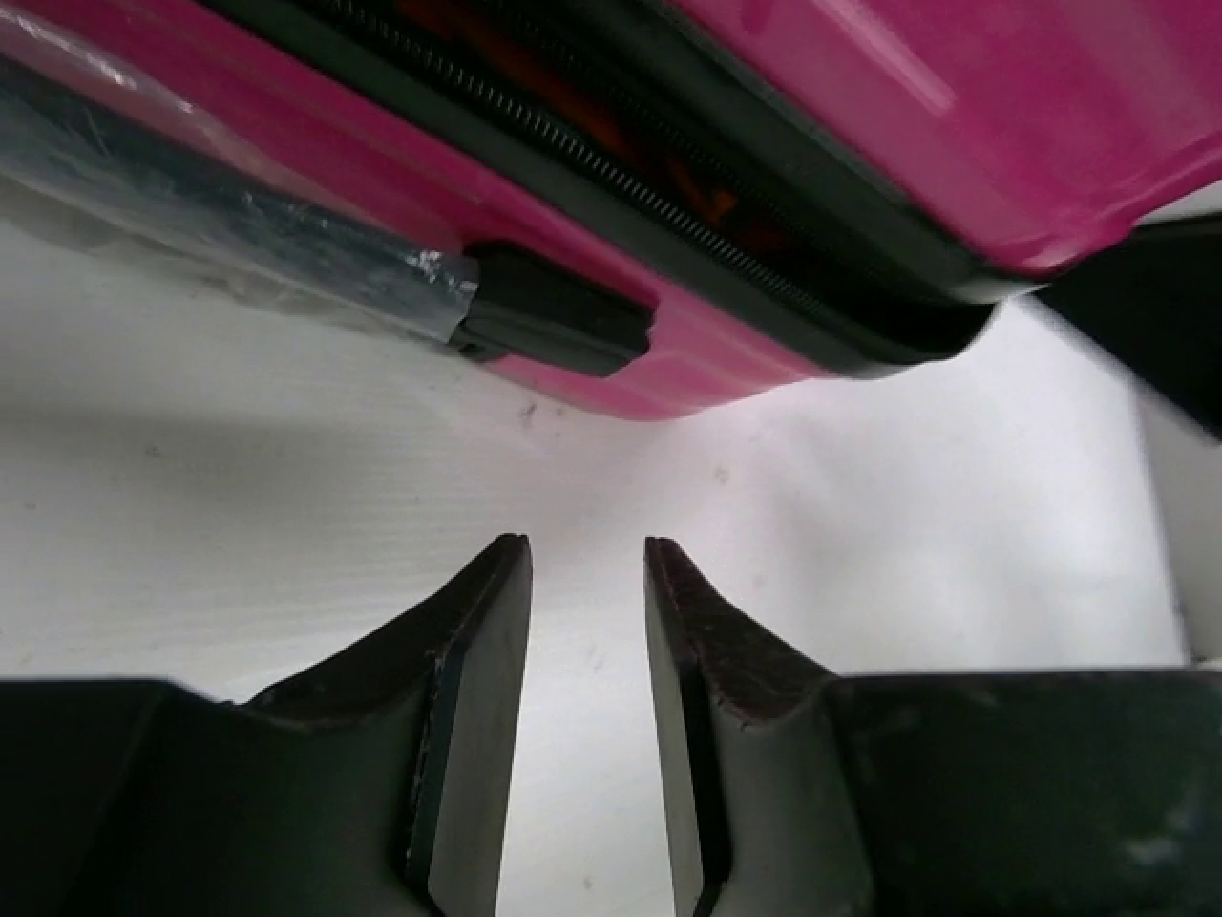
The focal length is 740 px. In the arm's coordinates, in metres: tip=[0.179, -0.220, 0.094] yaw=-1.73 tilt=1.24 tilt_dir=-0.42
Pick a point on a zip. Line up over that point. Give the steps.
Zip: pixel (573, 144)
Spot straight below the gripper: (414, 584)
Gap right in the picture ≈ -0.025 m (measured parallel to the ground, though from here the point appears right of the landing spot)
Gap up in the picture ≈ 0.061 m
Picture right, in the arm's axes = (cos(yaw), sin(yaw)) = (cos(-1.73), sin(-1.73)) = (-0.159, -0.987)
Picture up, in the arm's axes = (-sin(yaw), cos(yaw)) = (0.987, -0.159)
Move = gap right × picture right + gap up × picture up = -0.025 × (-0.159, -0.987) + 0.061 × (0.987, -0.159) = (0.064, 0.015) m
New position = tip + move = (0.179, -0.220) + (0.064, 0.015) = (0.243, -0.205) m
Length of the move = √(0.064² + 0.015²) = 0.066 m
Lined up to begin with (within 0.02 m)? 0.066 ≥ 0.02, so no
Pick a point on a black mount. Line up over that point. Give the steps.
Black mount: pixel (554, 306)
Spot straight below the gripper: (414, 584)
Gap right in the picture ≈ -0.007 m (measured parallel to the ground, though from here the point appears right of the landing spot)
Gap up in the picture ≈ 0.051 m
Picture right, in the arm's axes = (cos(yaw), sin(yaw)) = (cos(-1.73), sin(-1.73)) = (-0.159, -0.987)
Picture up, in the arm's axes = (-sin(yaw), cos(yaw)) = (0.987, -0.159)
Move = gap right × picture right + gap up × picture up = -0.007 × (-0.159, -0.987) + 0.051 × (0.987, -0.159) = (0.051, -0.001) m
New position = tip + move = (0.179, -0.220) + (0.051, -0.001) = (0.230, -0.221) m
Length of the move = √(0.051² + (-0.001)²) = 0.051 m
Lined up to begin with (within 0.02 m)? 0.051 ≥ 0.02, so no
